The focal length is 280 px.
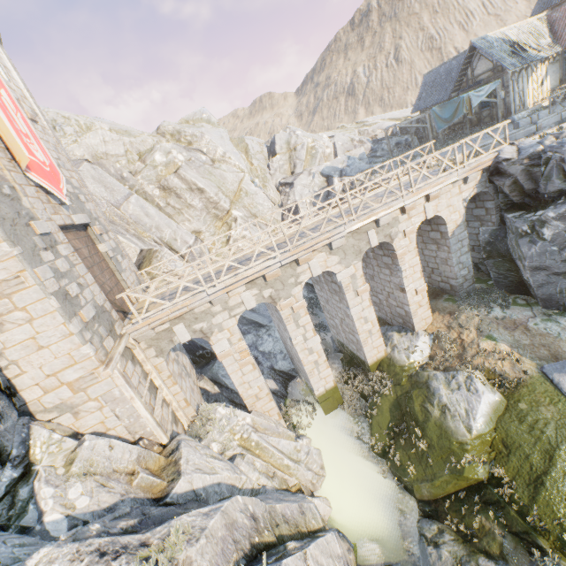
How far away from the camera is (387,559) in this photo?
28.2 ft

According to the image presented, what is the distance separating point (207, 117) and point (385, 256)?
2827 centimetres

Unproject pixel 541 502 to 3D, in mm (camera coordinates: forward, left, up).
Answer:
(7711, -7048, -5988)

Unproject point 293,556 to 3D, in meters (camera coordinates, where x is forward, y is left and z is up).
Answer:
(5.92, -0.21, -5.73)

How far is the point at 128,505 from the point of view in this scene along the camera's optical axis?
6.32m

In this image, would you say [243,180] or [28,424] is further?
[243,180]

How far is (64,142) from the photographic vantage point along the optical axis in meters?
19.2

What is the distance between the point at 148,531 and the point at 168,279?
269 inches

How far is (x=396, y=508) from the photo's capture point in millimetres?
9625

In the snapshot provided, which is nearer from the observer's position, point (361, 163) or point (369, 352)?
point (369, 352)

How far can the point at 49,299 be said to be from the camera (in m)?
7.01

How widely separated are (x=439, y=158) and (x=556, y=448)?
436 inches

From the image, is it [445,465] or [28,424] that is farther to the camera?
[445,465]

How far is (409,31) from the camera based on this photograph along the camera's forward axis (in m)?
77.1

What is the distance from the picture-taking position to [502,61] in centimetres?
2027

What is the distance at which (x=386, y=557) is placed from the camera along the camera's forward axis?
8633 millimetres

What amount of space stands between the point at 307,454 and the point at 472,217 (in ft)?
48.1

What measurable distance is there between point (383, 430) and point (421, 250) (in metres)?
9.63

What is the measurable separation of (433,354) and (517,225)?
6842 mm

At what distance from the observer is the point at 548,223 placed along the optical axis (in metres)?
11.2

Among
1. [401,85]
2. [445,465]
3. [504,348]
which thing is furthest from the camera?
[401,85]

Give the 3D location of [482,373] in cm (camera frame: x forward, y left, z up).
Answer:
(1136, -800, -364)

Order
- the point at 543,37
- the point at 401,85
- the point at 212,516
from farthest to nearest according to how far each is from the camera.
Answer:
the point at 401,85, the point at 543,37, the point at 212,516
